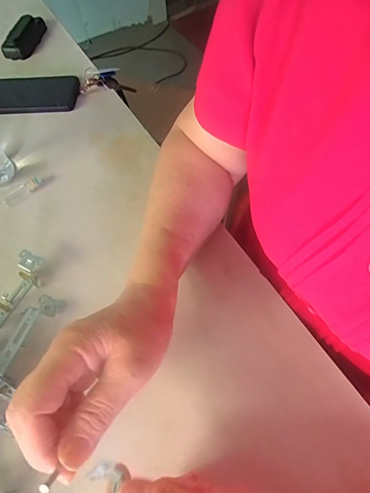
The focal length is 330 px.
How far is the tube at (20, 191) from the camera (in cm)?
44.1
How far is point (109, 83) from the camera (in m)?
0.55
